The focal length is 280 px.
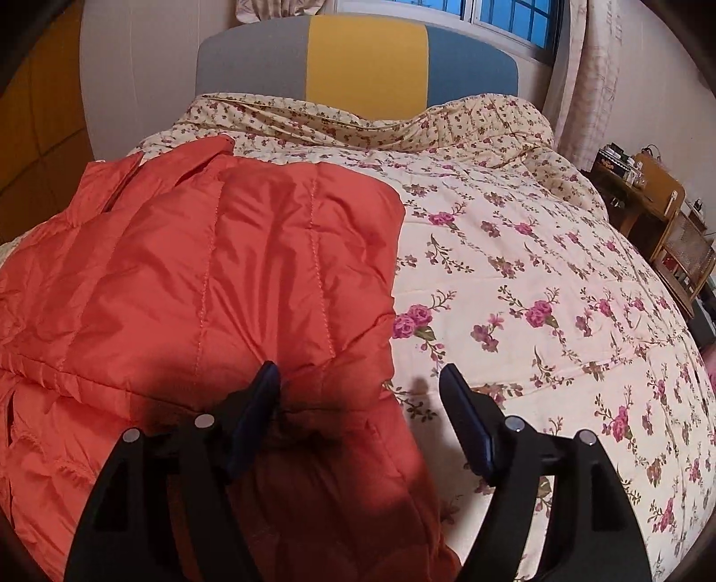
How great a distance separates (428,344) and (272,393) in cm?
9.2

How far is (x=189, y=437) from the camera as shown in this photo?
0.06m

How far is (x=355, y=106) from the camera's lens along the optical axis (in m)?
0.69

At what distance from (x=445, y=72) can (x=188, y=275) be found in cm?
98.0

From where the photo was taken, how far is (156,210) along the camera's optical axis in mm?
141

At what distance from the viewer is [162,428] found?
0.279ft

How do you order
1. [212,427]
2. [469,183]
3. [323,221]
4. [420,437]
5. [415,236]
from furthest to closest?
[469,183]
[415,236]
[323,221]
[420,437]
[212,427]

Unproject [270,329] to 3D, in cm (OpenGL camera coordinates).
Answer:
(-3.9, -1.3, -11.9)

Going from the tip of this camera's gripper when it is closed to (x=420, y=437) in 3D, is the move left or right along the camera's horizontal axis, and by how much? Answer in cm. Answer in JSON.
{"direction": "right", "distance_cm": 2.8}

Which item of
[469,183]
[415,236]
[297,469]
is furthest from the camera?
[469,183]

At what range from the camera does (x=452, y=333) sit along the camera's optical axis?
159 millimetres

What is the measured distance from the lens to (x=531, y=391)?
132 mm

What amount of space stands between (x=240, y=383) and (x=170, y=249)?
0.289ft

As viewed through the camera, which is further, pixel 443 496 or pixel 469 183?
pixel 469 183

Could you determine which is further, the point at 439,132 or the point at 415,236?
the point at 439,132

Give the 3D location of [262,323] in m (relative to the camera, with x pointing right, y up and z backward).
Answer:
(-0.044, -0.011, -0.120)

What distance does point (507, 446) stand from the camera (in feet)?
0.21

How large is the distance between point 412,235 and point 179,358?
187mm

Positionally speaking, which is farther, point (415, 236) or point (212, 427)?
point (415, 236)

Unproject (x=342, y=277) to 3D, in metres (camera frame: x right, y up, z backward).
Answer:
(-0.008, 0.010, -0.128)

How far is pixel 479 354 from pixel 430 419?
52 millimetres

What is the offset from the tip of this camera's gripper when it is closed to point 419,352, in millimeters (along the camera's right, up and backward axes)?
(33, 7, -20)

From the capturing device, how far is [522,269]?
204 millimetres

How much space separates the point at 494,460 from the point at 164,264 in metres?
0.17

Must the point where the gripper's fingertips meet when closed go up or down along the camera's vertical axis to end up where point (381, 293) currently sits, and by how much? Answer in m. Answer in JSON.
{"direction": "up", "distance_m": 0.039}

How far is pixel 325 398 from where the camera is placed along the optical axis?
0.334 ft

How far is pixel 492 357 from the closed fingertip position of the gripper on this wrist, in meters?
0.08
